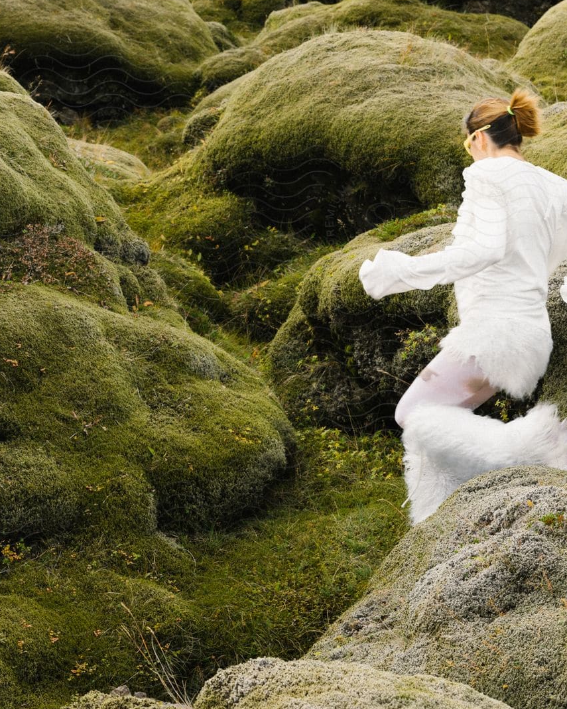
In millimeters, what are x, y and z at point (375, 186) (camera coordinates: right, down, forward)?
(1467, -2700, 16554)

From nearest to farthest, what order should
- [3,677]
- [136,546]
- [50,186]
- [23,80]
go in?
[3,677], [136,546], [50,186], [23,80]

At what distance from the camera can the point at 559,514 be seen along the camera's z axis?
7.41m

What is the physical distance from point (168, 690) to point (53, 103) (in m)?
19.3

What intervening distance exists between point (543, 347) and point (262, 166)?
915 cm

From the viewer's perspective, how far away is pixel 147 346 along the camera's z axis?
11.6 meters

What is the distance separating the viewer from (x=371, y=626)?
307 inches

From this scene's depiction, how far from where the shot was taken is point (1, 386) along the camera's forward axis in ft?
32.8

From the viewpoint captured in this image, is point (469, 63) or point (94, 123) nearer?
point (469, 63)

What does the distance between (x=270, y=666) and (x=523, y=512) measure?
8.17 ft

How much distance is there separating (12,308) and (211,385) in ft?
7.82

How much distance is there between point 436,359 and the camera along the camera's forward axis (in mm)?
9375

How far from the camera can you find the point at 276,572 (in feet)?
33.0

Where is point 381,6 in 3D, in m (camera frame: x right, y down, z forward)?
(2.38, -8.45, 24.86)

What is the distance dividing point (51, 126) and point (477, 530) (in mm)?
9297

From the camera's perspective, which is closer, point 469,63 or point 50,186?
point 50,186

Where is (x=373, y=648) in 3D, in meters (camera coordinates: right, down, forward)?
(0.64, 2.08, 7.48)

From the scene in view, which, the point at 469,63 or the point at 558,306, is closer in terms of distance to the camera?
the point at 558,306

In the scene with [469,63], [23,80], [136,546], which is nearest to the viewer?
[136,546]

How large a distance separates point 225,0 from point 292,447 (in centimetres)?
2501

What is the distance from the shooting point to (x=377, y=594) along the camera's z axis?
8.21 metres

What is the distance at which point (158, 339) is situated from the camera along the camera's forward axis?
38.5ft

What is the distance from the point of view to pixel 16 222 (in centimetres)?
1182
